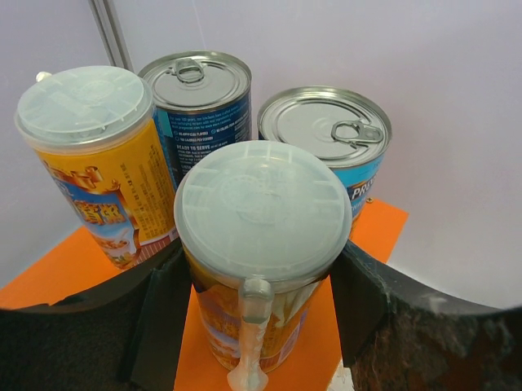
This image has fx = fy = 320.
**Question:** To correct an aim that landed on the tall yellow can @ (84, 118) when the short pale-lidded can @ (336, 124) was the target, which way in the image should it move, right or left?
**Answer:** right

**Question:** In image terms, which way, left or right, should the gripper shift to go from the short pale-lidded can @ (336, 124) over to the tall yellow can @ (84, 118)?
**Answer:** left

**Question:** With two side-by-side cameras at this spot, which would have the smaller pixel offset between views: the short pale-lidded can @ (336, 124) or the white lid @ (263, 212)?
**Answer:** the short pale-lidded can

